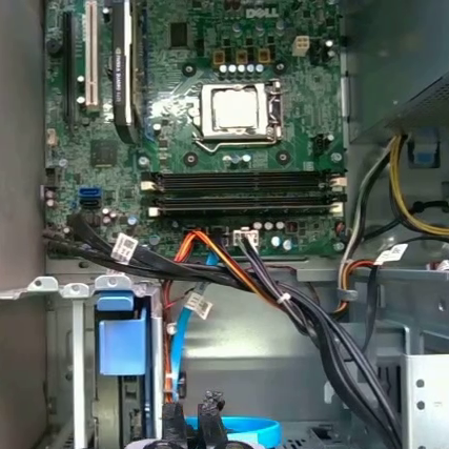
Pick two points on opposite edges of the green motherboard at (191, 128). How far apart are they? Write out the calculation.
Real size: about 24.2 cm
Opposite edges: (47, 128), (342, 128)
Size in pixels = 342 - 47 = 295 px
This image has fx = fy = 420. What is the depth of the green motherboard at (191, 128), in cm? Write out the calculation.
Depth = focal length * real size / size in pixels = 420 * 24.2 / 295 = 34.5 cm
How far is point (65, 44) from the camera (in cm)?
34.2
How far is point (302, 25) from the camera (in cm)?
34.0
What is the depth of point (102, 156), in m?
0.341
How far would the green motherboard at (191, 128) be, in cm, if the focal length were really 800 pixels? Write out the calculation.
Depth = focal length * real size / size in pixels = 800 * 24.2 / 295 = 65.6 cm
